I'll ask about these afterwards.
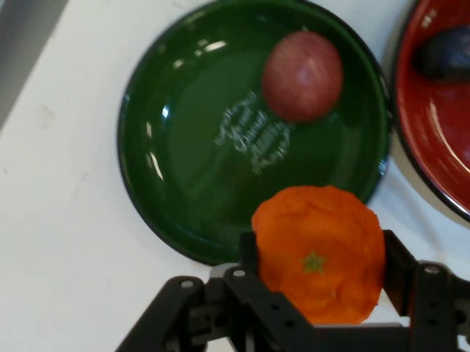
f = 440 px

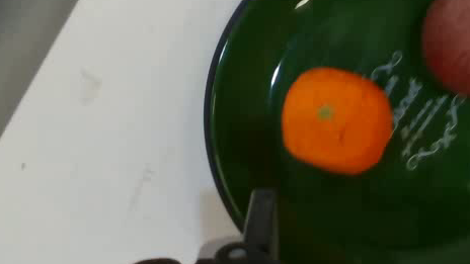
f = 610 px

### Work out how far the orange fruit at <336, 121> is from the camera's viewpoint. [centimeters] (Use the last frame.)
32.2 cm.

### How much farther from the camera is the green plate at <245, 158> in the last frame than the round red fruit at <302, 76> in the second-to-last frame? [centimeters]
5.4 cm.

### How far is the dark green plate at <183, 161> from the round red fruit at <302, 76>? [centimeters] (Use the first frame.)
13.7 cm.

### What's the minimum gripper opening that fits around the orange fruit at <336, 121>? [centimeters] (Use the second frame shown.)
6.1 cm.

